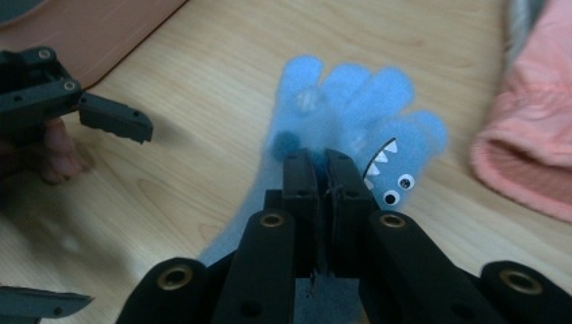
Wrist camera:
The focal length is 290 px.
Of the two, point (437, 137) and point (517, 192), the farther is point (437, 137).
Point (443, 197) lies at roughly 8 in from the camera.
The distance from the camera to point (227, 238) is 7 in.
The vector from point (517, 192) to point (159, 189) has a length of 9 in.
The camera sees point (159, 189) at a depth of 8 in.
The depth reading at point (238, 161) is 8 in.
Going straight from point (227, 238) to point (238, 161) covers 2 in.
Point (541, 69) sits 7 in from the camera.
